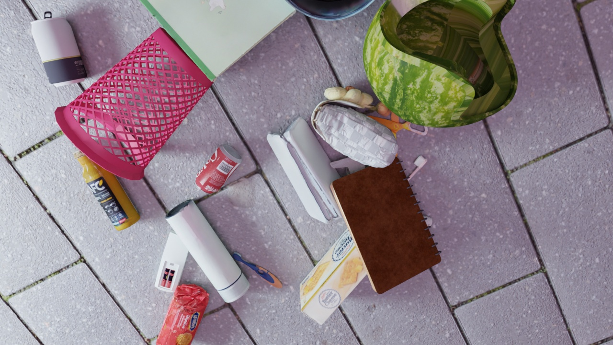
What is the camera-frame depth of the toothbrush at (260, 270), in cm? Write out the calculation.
Opposite edges: (233, 252), (282, 286)
Physical size across the line of sight: about 13.1 cm
Size in pixels = sqrt((282 - 233)^2 + (286 - 252)^2) = 60 px
Focal length: about 440 px
Distance = focal length * physical size / size in pixels = 440 * 13.1 / 60 = 96.1 cm
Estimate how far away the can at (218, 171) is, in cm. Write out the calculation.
Opposite edges: (234, 148), (201, 190)
Physical size across the line of sight: about 10.6 cm
Size in pixels = sqrt((234 - 201)^2 + (190 - 148)^2) = 53 px
Distance = focal length * physical size / size in pixels = 440 * 10.6 / 53 = 88.0 cm
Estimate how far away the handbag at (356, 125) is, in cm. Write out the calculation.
Opposite edges: (319, 102), (390, 164)
Physical size across the line of sight: about 17.4 cm
Size in pixels = sqrt((390 - 319)^2 + (164 - 102)^2) = 94 px
Distance = focal length * physical size / size in pixels = 440 * 17.4 / 94 = 81.4 cm
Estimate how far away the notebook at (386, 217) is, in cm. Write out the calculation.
Opposite edges: (363, 168), (410, 278)
Physical size across the line of sight: about 23.1 cm
Size in pixels = sqrt((410 - 363)^2 + (278 - 168)^2) = 120 px
Distance = focal length * physical size / size in pixels = 440 * 23.1 / 120 = 84.7 cm
